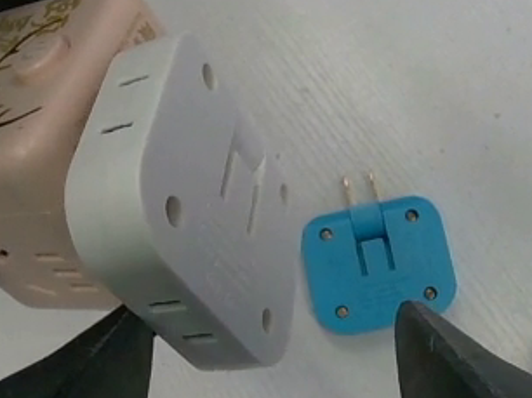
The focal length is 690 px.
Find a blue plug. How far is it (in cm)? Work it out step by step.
Pixel: (376, 258)
Edges: (365, 203), (391, 324)
Size in pixels = sqrt((391 - 365)^2 + (324 - 203)^2) = 124 px
Physical size: about 5.5 cm
Depth = focal length * physical size / size in pixels = 690 * 5.5 / 124 = 30.6 cm
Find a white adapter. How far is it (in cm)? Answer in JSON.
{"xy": [179, 216], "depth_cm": 12.2}
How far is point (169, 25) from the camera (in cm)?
35.8
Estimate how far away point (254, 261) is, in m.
0.14
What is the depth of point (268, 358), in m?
0.14
